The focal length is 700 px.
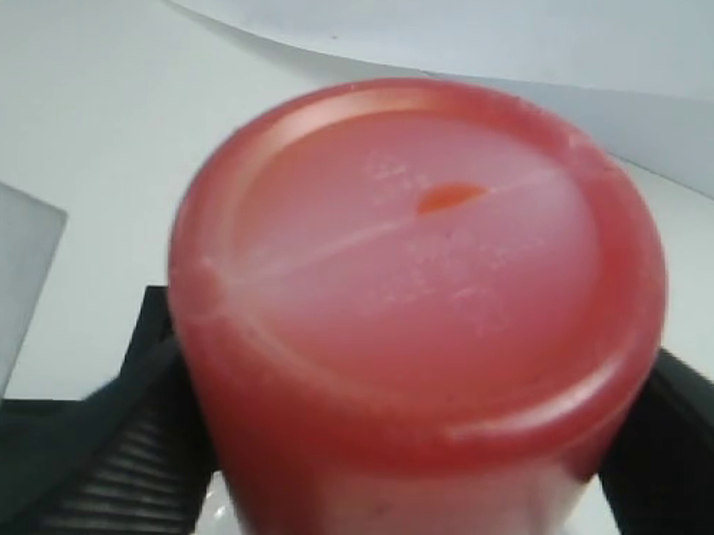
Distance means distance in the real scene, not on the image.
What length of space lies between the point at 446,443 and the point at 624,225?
0.040m

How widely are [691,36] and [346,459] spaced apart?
0.478 m

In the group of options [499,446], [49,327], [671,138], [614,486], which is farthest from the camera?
[671,138]

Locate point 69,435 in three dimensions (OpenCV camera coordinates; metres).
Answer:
(-0.032, 0.019, 0.084)

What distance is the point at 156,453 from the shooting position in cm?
9.6

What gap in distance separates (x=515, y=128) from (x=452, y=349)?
4.0cm

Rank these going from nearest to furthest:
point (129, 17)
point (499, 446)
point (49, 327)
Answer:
point (499, 446), point (49, 327), point (129, 17)

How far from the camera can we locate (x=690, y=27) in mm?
457

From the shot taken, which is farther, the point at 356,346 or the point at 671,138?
the point at 671,138

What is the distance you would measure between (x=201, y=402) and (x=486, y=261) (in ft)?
0.132

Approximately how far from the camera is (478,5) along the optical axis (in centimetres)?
56.7

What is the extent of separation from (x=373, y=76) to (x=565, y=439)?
0.705 m

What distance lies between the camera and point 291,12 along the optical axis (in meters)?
0.733

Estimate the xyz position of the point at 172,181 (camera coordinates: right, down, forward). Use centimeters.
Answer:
(-15.9, -7.5, 61.8)

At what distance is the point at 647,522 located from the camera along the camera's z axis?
0.325 ft

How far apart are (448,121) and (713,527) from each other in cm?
6.2

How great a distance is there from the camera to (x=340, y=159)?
3.88 inches

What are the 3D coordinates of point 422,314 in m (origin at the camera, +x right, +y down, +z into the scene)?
(0.008, 0.006, 0.083)

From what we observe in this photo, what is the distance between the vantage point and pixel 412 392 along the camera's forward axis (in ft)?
0.252

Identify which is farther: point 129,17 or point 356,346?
point 129,17

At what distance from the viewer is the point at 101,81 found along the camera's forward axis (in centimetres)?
73.4

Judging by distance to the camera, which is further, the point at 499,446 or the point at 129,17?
the point at 129,17

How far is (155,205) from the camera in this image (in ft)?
1.952
